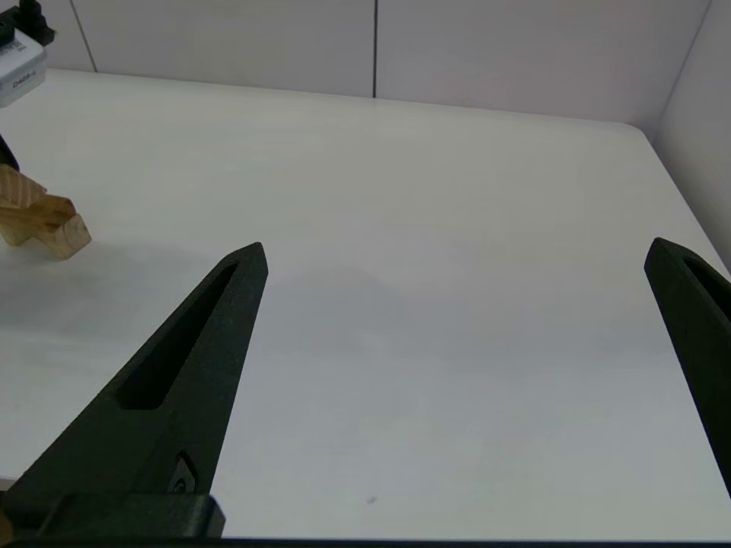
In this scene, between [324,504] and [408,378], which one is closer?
[324,504]

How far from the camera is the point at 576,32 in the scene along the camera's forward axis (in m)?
0.57

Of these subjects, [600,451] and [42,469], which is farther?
[600,451]

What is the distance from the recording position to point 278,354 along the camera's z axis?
339mm

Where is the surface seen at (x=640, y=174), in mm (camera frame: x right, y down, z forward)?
(313, -113, 532)

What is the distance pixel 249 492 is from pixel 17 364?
0.18m

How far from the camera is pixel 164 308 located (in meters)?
0.37

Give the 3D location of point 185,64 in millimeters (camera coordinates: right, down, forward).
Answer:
(-238, -279, 677)

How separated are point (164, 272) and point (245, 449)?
178mm

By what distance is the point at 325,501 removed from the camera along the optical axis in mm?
262

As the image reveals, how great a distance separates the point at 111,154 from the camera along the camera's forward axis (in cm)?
54.6

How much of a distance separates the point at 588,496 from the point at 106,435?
0.871 ft

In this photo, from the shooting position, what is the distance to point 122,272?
0.40 metres

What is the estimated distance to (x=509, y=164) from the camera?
1.784 ft

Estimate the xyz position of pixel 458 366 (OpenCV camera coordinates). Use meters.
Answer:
(0.063, 0.063, 0.329)

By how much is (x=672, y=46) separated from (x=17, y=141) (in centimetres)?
75.6

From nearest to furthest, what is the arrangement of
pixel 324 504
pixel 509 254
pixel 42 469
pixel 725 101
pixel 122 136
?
1. pixel 42 469
2. pixel 324 504
3. pixel 509 254
4. pixel 725 101
5. pixel 122 136

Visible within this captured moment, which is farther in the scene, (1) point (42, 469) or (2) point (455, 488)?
(2) point (455, 488)

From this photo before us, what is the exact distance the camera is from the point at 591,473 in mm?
270

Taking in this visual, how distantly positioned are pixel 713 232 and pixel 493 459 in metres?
0.39

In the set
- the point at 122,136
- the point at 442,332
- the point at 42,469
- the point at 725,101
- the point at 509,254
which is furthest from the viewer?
the point at 122,136

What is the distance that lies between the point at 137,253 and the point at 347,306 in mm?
183

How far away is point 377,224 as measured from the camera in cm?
45.3
